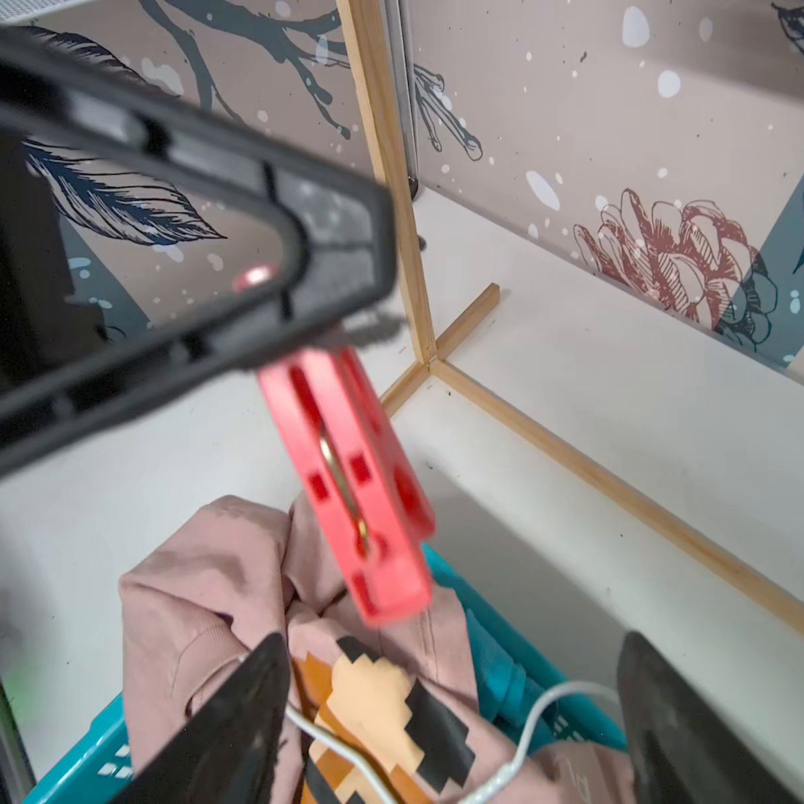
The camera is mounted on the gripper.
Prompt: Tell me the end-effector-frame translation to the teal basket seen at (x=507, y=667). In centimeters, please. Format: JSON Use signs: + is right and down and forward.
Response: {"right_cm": 2.9, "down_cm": 13.4, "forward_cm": 8.8}

